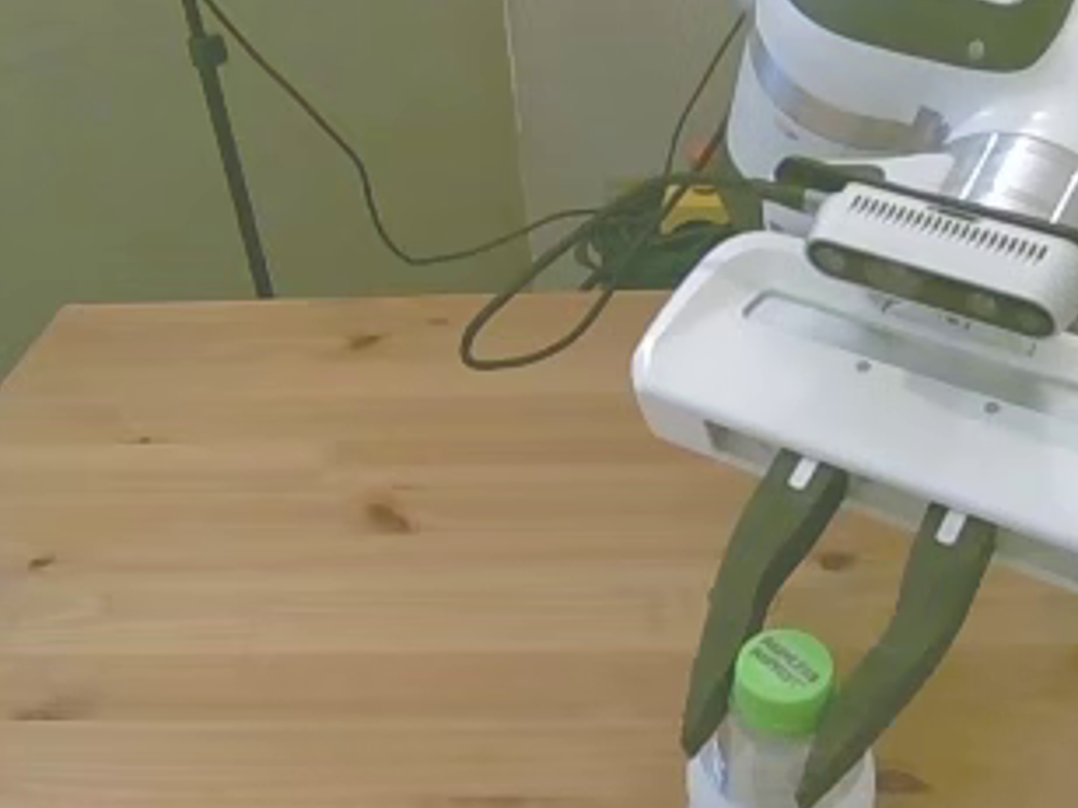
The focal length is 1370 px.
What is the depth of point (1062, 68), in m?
0.479
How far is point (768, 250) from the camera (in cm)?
48.6
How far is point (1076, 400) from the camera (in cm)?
43.4
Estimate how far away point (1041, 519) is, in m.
0.411
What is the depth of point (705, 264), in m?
0.489
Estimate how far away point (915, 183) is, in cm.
46.9
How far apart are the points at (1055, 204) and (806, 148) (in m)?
0.115
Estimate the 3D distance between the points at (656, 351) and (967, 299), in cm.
10.7
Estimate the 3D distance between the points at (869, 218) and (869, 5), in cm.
7.5
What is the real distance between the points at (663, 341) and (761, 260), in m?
0.046
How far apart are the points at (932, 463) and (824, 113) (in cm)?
15.3
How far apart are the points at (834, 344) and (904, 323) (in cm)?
2.5
